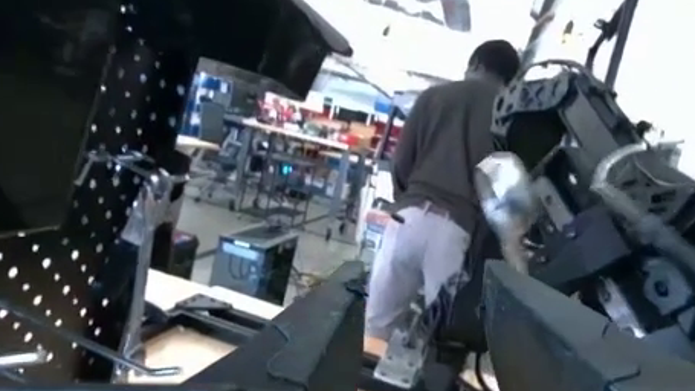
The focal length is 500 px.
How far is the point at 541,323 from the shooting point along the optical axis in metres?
0.074

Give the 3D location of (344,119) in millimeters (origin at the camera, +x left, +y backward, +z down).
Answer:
(20, -5022, -762)

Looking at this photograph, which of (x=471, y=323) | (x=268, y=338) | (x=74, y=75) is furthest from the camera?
(x=471, y=323)

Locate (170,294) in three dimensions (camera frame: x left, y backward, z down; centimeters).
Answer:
(28.2, -81.3, 15.8)

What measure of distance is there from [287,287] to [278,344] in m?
2.557

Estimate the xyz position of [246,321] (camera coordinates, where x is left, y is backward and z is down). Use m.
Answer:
(0.143, -0.722, 0.181)

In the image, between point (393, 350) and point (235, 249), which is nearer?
point (393, 350)

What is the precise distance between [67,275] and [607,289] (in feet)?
1.083

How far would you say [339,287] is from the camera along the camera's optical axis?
89mm

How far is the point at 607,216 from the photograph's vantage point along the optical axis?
9.01 inches

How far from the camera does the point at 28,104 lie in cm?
25.5

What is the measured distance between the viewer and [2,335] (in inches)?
12.05

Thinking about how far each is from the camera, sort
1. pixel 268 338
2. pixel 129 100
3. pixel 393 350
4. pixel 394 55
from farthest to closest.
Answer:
pixel 394 55
pixel 393 350
pixel 129 100
pixel 268 338

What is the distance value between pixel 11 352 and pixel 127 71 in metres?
0.189

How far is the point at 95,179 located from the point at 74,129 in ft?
0.185

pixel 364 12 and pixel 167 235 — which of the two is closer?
pixel 167 235

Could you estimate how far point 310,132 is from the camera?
201.00 inches

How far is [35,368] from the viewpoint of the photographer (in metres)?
0.343

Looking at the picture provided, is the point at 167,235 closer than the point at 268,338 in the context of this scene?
No

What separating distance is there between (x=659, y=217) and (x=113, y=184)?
1.097 ft

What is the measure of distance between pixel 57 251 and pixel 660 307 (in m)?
0.345

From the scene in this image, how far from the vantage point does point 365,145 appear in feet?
15.886

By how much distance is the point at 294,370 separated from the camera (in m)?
0.061
